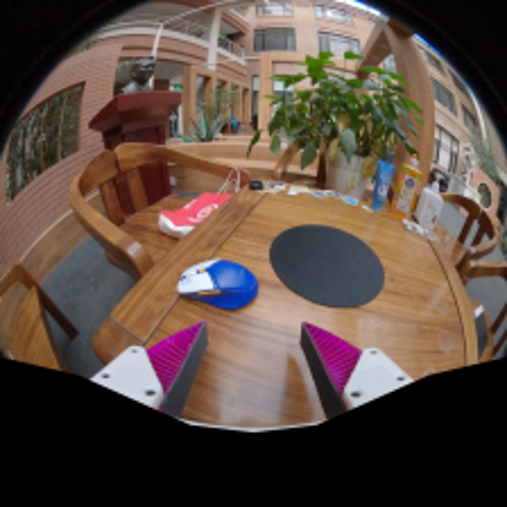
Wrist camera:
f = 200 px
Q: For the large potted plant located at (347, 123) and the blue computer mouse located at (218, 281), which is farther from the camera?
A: large potted plant
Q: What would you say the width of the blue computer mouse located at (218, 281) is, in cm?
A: 5.9
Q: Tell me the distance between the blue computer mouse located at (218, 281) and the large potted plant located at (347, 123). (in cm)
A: 96.7
